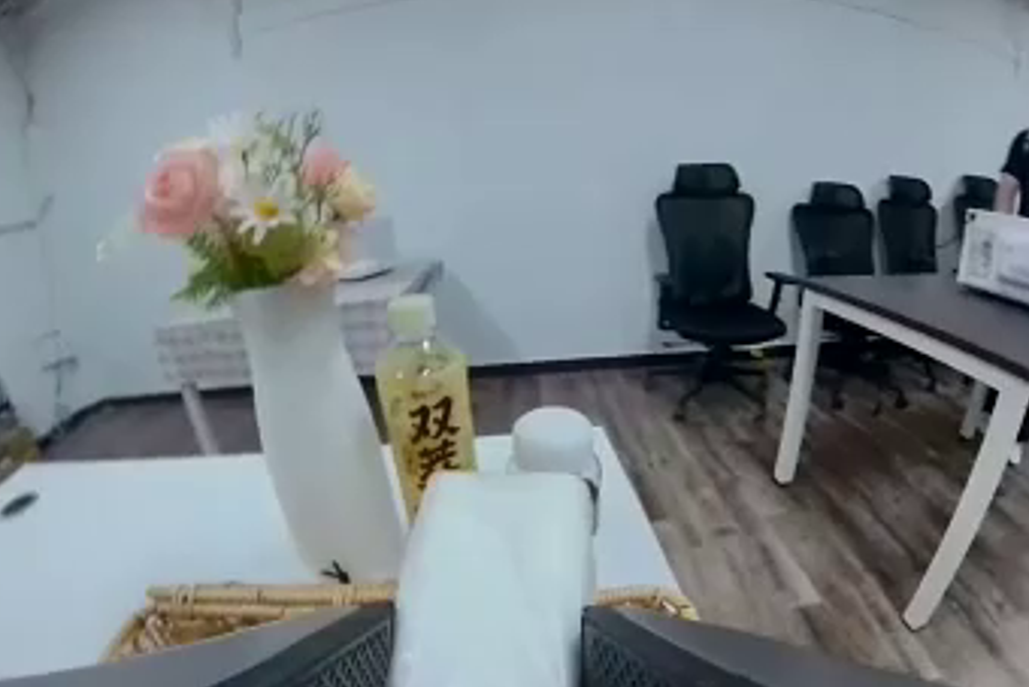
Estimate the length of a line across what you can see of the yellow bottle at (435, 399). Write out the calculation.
True span ≈ 5.7 cm
Edge pixels: (384, 408), (470, 393)
Span in pixels = √((470 - 384)² + (408 - 393)²) = 87 px
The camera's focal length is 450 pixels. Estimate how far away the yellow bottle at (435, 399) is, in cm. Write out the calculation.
Distance from the camera = focal length · true span / span in pixels = 450 · 5.7 / 87 = 29.5 cm
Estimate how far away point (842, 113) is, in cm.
186.7
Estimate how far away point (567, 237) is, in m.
2.226
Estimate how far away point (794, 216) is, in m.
2.064
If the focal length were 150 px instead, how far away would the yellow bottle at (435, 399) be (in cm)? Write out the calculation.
Distance from the camera = focal length · true span / span in pixels = 150 · 5.7 / 87 = 9.8 cm
